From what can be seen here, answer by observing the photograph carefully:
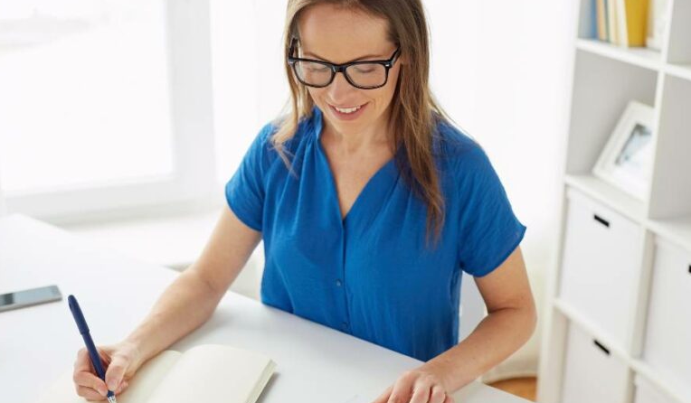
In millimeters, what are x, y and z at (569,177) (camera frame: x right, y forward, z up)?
(578, 2328, 62)

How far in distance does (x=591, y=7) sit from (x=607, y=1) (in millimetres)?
55

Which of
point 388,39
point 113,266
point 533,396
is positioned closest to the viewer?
point 388,39

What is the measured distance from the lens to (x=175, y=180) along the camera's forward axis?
270 centimetres

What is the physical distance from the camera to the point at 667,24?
190 cm

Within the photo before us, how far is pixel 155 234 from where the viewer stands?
102 inches

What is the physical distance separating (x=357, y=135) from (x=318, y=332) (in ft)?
1.12

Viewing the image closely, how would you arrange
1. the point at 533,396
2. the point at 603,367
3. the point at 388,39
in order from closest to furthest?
the point at 388,39 < the point at 603,367 < the point at 533,396

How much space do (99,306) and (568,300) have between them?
1.35 meters

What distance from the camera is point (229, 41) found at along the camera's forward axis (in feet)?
8.34

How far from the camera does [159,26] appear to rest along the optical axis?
255 centimetres

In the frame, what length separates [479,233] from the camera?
4.77 ft

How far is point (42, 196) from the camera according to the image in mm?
2570

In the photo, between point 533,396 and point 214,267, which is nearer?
point 214,267

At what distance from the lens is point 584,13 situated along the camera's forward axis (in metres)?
2.22

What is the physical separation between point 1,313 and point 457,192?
81 centimetres

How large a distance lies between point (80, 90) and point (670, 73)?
158 centimetres

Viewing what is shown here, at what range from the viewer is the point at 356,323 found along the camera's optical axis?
1545 millimetres

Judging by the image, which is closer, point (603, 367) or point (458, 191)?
point (458, 191)

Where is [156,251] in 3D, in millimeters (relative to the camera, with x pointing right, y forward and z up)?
(-531, 2477, -141)

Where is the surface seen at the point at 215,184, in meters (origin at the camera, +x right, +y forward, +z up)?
(-0.40, 2.73, 0.05)

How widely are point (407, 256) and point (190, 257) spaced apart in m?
1.10

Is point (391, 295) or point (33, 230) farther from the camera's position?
point (33, 230)
